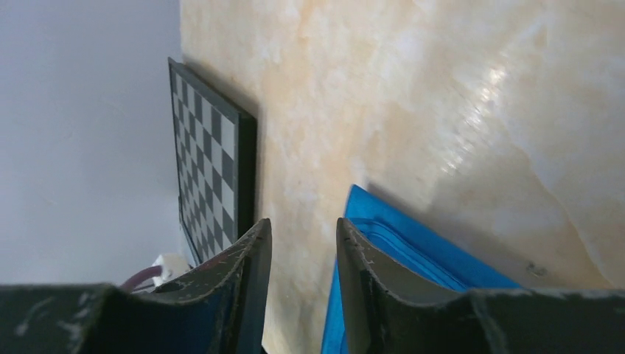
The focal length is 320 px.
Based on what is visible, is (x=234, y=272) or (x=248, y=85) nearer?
(x=234, y=272)

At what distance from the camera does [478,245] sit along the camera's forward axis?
0.128m

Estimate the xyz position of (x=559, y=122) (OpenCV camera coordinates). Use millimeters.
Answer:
(77, -18, 99)

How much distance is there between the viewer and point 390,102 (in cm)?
15.6

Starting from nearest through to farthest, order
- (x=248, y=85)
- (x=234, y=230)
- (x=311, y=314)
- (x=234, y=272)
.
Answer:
(x=234, y=272) < (x=311, y=314) < (x=248, y=85) < (x=234, y=230)

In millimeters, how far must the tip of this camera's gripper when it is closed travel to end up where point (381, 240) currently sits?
43

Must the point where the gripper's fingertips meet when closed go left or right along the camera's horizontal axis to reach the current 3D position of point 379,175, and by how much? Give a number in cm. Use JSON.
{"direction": "right", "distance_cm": 4.0}

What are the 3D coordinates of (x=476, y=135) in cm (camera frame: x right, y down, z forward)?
(6.3, -1.7, 12.2)

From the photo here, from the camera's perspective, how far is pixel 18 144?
20.47 inches

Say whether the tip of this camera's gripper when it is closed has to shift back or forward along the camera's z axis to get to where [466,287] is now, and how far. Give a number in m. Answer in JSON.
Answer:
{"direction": "back", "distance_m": 0.021}

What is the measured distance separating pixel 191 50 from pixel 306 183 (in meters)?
0.342

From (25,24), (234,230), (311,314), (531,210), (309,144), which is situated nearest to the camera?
(531,210)

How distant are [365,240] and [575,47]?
3.41 inches

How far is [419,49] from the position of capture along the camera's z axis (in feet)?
0.452

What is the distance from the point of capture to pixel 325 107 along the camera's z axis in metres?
0.203

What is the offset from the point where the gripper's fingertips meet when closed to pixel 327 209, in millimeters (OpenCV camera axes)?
(14, 1, 70)

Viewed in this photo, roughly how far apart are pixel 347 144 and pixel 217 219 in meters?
0.258

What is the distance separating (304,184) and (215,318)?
0.183m

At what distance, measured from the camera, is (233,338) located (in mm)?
74

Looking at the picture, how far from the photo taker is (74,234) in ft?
2.186

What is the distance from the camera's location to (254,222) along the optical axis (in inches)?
13.66

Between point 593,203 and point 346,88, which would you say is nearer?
point 593,203

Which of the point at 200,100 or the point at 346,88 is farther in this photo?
the point at 200,100

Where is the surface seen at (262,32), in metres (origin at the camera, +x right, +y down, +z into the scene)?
(-0.041, -0.121, 0.261)

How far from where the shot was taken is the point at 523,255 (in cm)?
11.4

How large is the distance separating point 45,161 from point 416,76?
665 mm

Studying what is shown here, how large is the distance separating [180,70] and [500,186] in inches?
17.18
